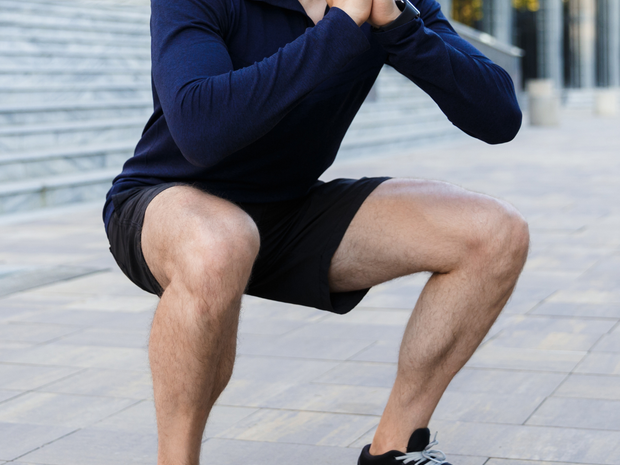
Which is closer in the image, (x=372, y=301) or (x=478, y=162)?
(x=372, y=301)

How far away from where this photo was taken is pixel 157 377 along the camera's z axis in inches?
105

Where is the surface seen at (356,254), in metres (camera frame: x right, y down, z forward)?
(0.11, 0.05, 2.94)

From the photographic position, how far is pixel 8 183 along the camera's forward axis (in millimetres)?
8722

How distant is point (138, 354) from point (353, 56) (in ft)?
7.93

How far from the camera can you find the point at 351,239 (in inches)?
115

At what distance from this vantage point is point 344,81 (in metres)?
2.74

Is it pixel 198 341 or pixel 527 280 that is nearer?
pixel 198 341

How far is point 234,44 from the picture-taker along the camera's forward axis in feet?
9.11

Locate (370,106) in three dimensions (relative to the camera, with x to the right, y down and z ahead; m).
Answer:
(0.79, -1.63, 15.71)

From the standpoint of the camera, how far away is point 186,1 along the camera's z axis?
8.73ft

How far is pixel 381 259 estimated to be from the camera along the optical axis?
2.93 m

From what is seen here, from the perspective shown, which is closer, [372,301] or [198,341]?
[198,341]

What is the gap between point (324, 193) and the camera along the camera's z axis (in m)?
3.00

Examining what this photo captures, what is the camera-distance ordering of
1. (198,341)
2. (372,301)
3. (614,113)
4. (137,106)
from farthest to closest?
1. (614,113)
2. (137,106)
3. (372,301)
4. (198,341)

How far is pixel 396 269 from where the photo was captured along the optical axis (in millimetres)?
2945

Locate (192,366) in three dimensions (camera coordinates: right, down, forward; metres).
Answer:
(-0.25, 0.28, 2.62)

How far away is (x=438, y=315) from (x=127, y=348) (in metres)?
2.10

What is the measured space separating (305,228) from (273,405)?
45.9 inches

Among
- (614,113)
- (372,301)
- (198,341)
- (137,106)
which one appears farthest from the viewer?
(614,113)

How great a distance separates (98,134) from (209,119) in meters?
8.26

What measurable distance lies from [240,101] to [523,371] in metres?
2.24

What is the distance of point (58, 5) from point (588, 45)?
22.0 meters
